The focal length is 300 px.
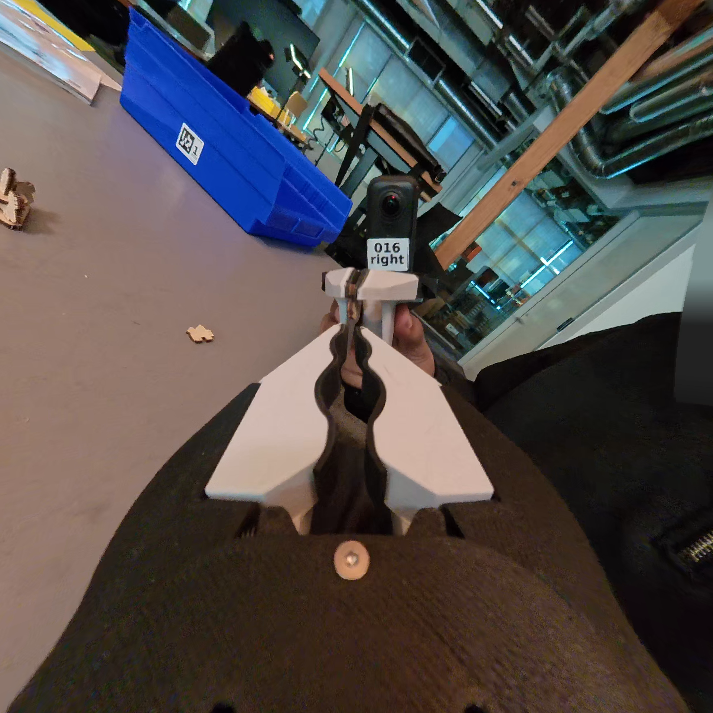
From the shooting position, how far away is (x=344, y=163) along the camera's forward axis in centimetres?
143.4

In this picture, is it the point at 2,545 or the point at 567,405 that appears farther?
the point at 567,405

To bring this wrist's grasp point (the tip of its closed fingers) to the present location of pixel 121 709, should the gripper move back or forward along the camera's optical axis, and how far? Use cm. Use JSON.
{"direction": "back", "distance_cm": 11.6}

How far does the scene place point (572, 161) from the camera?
3.32 meters

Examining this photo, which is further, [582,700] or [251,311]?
[251,311]

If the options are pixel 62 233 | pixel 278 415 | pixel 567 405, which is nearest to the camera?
pixel 278 415

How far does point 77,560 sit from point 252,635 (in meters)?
0.10

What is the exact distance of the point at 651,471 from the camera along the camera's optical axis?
0.20 metres

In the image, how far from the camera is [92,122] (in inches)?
12.52

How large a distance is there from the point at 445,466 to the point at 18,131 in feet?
1.23

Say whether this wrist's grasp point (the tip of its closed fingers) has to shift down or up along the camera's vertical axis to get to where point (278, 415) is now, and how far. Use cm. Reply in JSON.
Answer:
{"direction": "down", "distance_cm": 3.1}

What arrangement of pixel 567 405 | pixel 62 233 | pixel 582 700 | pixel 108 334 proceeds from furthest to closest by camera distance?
1. pixel 567 405
2. pixel 62 233
3. pixel 108 334
4. pixel 582 700

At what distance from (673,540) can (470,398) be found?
9.17 inches

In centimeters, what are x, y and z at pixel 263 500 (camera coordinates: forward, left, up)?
(6.3, 2.0, -3.0)

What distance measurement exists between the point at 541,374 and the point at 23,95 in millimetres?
554

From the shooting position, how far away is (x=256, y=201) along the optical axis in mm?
364

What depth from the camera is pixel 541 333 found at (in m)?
3.19

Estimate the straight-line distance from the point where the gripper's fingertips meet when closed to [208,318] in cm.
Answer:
13.2

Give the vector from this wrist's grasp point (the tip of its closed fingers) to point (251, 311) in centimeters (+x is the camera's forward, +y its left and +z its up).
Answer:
(11.5, 9.4, 2.6)

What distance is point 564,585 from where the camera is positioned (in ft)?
0.17

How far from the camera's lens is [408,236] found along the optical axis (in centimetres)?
27.0

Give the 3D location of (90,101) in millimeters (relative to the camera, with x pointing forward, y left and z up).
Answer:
(342, 304, 292)

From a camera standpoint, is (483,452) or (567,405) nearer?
(483,452)

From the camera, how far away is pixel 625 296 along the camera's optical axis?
93.66 inches

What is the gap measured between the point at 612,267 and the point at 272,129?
11.783ft

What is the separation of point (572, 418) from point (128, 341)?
1.076 ft

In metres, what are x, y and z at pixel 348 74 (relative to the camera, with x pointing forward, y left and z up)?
(3.998, 0.107, 3.764)
